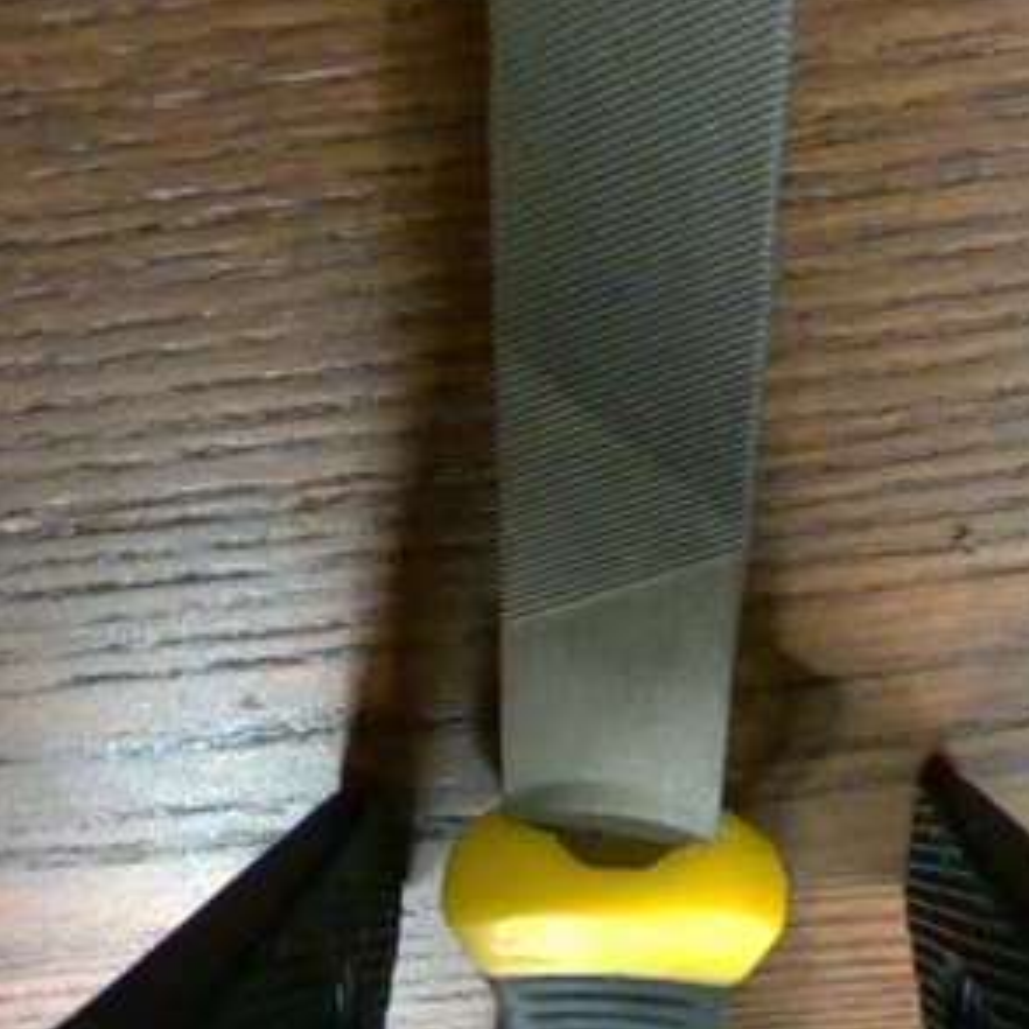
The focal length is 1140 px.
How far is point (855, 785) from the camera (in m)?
0.091
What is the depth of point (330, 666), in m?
0.086
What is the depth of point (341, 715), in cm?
8.8
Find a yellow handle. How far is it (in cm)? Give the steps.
Pixel: (554, 915)
Endpoints: (442, 897), (785, 902)
Size in the image = √((785 - 442)² + (902 - 897)²) = 343 px
Real size ≈ 2.5 cm
Distance = focal length · real size / size in the image = 1140 · 2.5 / 343 = 8.3 cm
